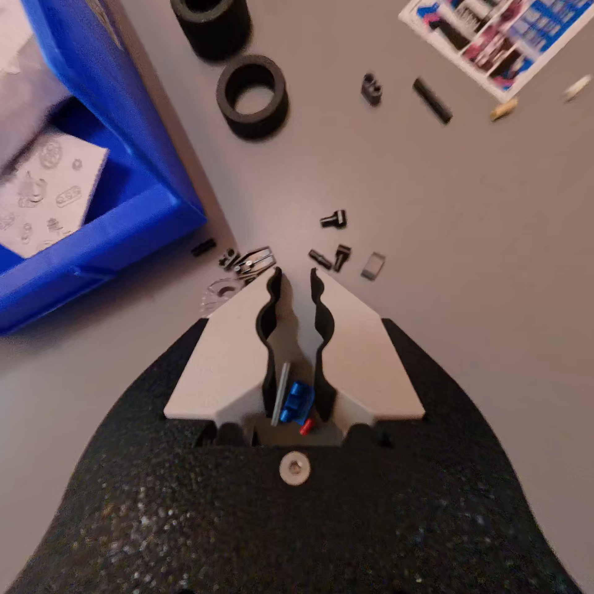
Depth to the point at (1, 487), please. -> ~0.175m
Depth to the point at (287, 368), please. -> ~0.154m
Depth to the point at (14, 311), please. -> ~0.130m
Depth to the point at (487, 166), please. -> ~0.147m
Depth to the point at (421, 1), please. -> ~0.151m
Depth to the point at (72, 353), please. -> ~0.172m
